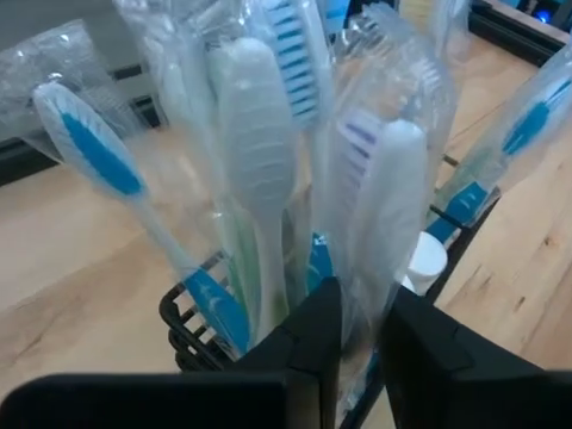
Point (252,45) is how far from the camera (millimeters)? It's about 85 millimeters away.
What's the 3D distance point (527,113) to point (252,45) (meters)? approx 0.070 meters
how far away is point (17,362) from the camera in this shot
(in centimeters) Maybe 21.1 centimeters.
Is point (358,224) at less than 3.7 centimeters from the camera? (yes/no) No.
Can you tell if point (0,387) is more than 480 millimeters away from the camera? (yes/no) No.
